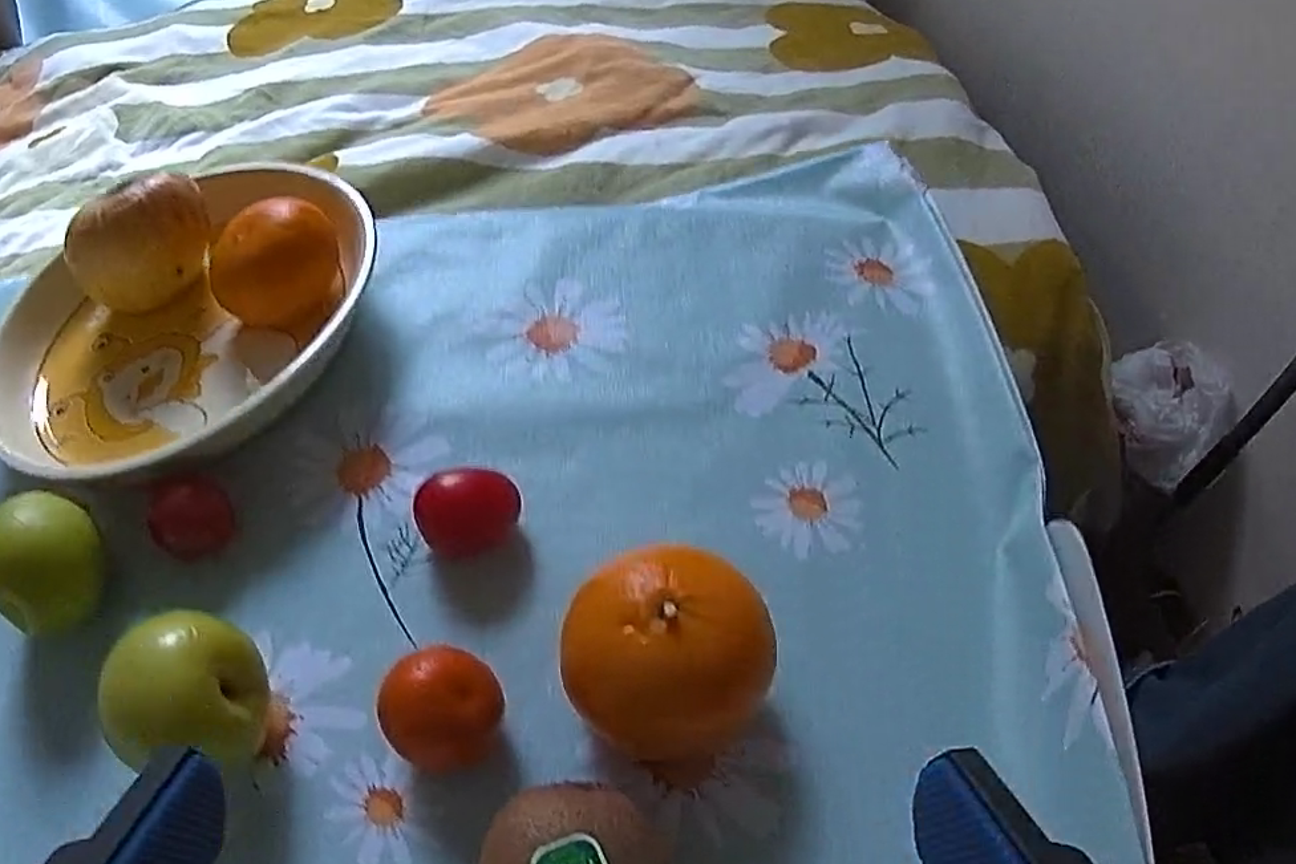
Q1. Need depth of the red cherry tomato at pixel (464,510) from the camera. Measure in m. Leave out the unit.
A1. 0.262

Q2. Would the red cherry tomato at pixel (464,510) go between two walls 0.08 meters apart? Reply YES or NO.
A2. YES

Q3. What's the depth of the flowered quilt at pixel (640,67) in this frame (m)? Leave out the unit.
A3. 0.786

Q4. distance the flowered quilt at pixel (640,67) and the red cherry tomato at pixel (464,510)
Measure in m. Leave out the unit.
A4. 0.730

